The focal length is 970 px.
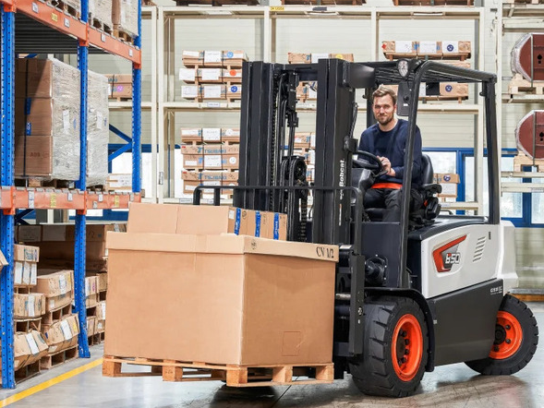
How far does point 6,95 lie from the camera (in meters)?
7.53

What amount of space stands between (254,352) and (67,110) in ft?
11.9

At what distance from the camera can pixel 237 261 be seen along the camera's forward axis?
5890mm

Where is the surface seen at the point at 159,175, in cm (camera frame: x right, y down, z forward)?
(-178, -45, 1549)

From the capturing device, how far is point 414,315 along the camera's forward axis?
22.9 feet

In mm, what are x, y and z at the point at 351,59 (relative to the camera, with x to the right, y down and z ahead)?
(1194, -2172, 14643)

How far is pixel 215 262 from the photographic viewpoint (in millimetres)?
5979

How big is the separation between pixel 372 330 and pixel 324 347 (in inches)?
16.4

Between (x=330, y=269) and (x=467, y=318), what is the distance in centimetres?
172

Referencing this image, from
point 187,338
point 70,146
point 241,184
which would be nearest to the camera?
point 187,338

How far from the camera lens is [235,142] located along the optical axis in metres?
15.2

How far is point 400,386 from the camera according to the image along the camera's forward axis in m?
6.89

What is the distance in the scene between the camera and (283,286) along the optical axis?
6.16 meters

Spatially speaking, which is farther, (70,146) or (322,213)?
(70,146)

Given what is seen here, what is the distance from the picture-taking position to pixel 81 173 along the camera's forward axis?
29.8 ft

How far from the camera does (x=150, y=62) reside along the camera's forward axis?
688 inches

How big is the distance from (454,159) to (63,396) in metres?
11.0

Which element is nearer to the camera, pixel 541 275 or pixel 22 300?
pixel 22 300

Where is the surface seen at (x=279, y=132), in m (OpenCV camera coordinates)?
(0.05, -0.52, 7.13)

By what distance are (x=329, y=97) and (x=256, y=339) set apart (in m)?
1.93

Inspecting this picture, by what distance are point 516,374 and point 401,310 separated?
2.15 meters

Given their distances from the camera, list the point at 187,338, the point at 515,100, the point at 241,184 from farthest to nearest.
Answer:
the point at 515,100
the point at 241,184
the point at 187,338

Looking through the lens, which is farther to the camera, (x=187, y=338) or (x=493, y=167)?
(x=493, y=167)
